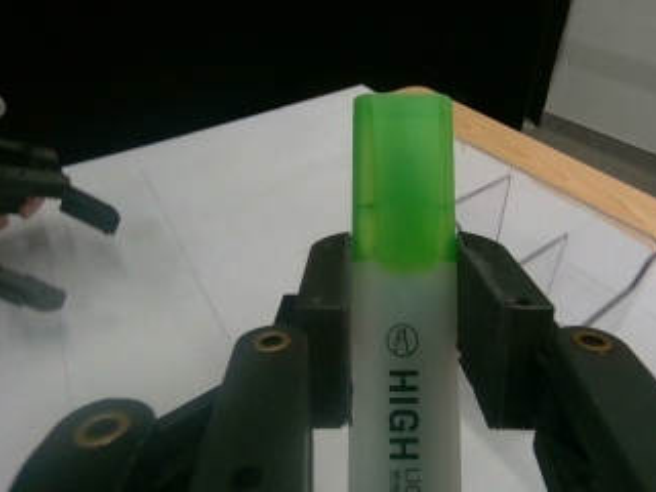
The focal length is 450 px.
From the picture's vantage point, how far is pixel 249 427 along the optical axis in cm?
5.2

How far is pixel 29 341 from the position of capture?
11.99 inches

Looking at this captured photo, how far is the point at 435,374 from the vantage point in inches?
3.32

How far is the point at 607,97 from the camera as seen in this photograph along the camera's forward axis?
4.850ft

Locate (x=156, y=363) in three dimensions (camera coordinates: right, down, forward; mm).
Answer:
(-104, 72, 282)

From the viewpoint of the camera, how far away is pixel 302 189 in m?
0.413

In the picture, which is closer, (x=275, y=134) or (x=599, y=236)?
(x=599, y=236)

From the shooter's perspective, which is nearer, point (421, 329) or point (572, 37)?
point (421, 329)

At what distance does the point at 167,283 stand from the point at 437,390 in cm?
28.6

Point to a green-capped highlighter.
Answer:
(402,255)

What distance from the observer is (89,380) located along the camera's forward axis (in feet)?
0.911

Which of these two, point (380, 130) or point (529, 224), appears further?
point (529, 224)

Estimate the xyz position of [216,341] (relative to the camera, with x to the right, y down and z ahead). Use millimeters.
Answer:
(-70, 61, 292)

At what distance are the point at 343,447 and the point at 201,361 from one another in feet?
0.341

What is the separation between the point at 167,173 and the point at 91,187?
0.229 ft

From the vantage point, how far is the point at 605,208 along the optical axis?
389mm

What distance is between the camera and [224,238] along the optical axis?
0.369 meters
